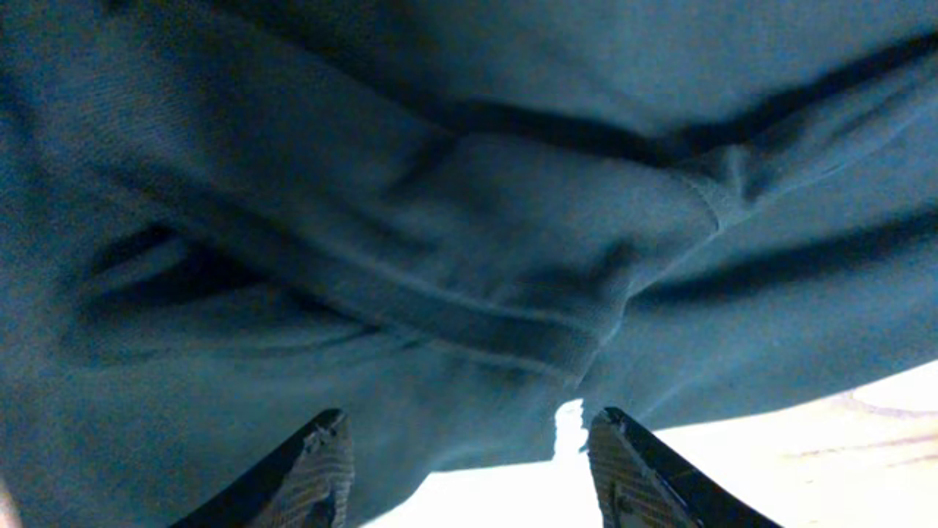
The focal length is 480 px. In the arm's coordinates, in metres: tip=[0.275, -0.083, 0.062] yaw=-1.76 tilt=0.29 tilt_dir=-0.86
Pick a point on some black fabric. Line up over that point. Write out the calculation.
Black fabric: pixel (431, 214)
Spot straight below the gripper: (432, 316)
Gap right in the image ≈ 0.000 m
Gap up in the image ≈ 0.035 m
Image right, in the arm's axes = (cos(yaw), sin(yaw)) = (cos(-1.76), sin(-1.76)) = (-0.188, -0.982)
Image up, in the arm's axes = (-sin(yaw), cos(yaw)) = (0.982, -0.188)
Move = gap right · image right + gap up · image up = 0.000 · (-0.188, -0.982) + 0.035 · (0.982, -0.188) = (0.034, -0.007) m
New position = tip + move = (0.275, -0.083) + (0.034, -0.007) = (0.309, -0.090) m
Distance to move = √(0.034² + (-0.007)²) = 0.035 m
Already lined up (within 0.02 m)? 0.035 ≥ 0.02, so no
